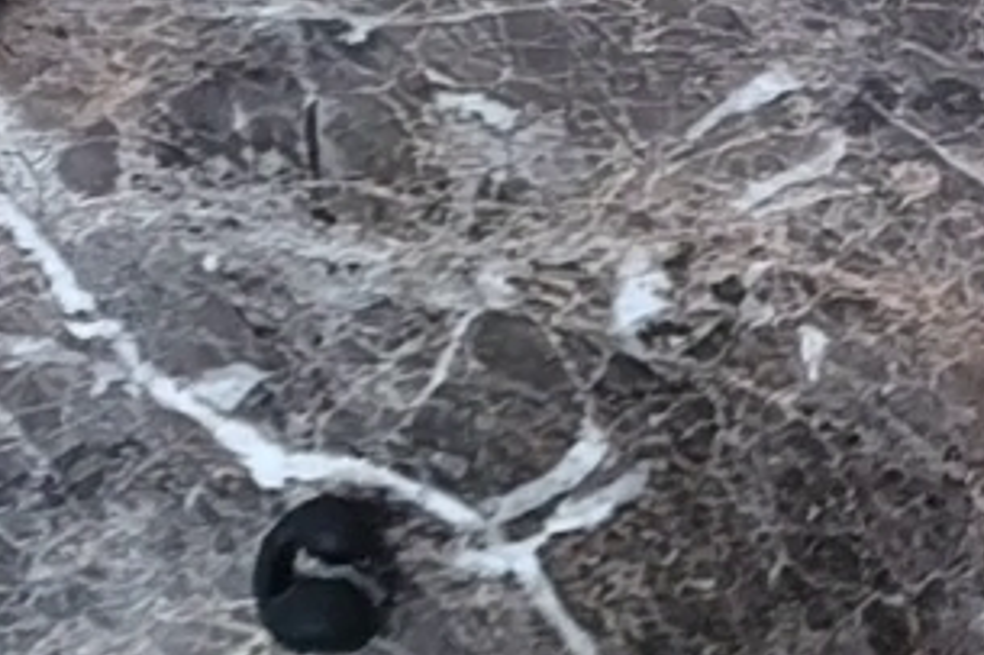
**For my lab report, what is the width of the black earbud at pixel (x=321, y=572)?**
2.3 cm

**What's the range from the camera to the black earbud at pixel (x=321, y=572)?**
18.0 cm

